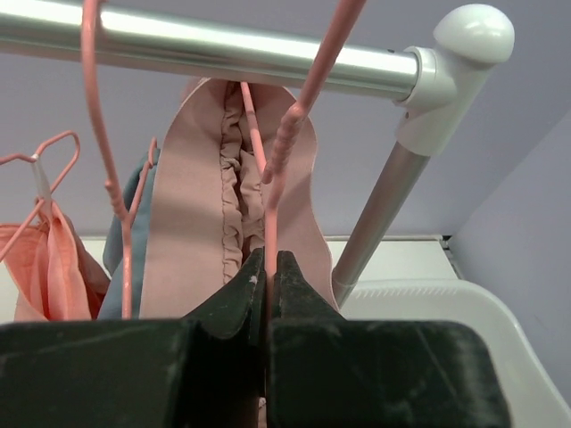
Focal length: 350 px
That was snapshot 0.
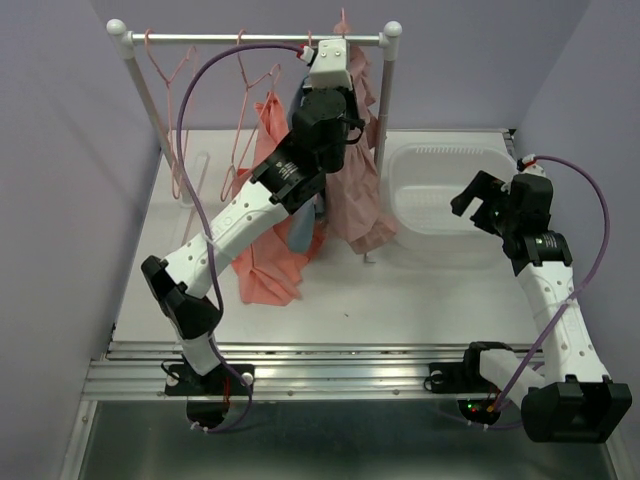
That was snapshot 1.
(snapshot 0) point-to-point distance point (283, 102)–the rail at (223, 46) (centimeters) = 9.4
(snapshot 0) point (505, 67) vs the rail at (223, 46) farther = point (505, 67)
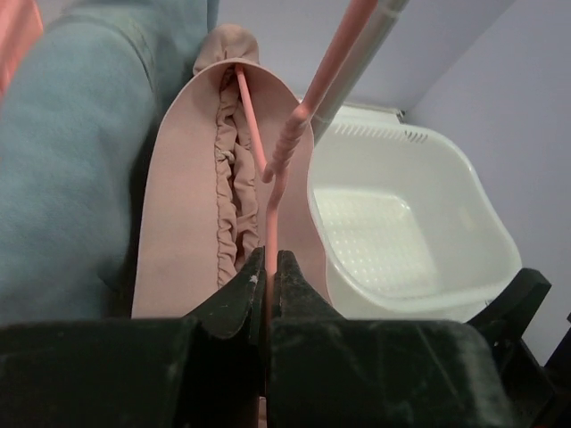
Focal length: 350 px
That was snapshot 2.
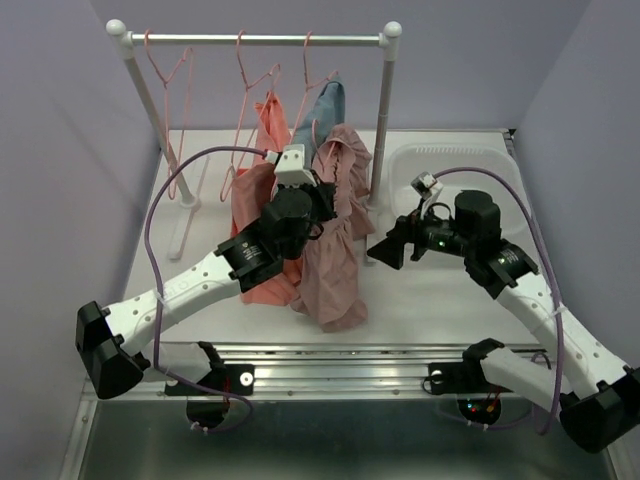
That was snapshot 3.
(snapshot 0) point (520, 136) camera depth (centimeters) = 63.3
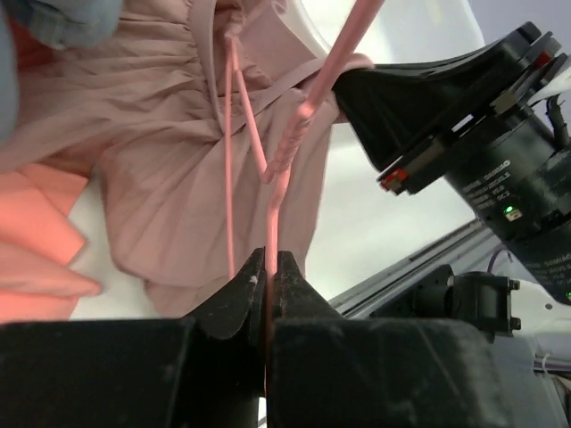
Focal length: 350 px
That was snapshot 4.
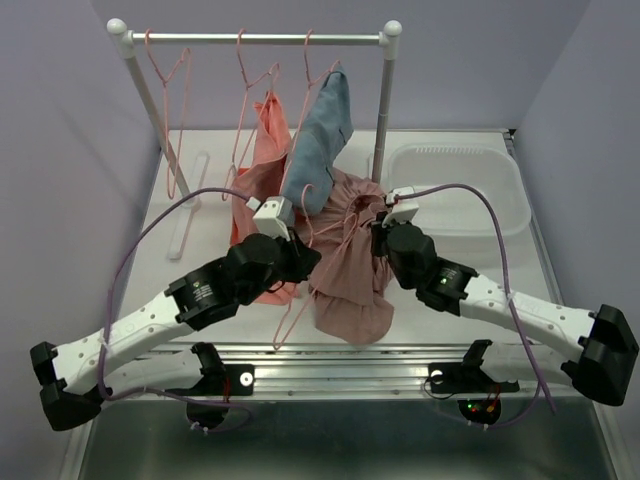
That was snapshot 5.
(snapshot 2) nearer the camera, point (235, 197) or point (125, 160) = point (125, 160)
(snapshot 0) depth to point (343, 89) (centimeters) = 14.4
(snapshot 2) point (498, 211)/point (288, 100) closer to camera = point (288, 100)
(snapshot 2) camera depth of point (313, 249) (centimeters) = 19.4
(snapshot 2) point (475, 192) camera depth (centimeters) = 57.7
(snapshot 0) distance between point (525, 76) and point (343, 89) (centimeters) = 54.2
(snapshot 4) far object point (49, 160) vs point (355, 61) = point (49, 160)
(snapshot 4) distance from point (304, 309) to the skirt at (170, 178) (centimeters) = 24.6
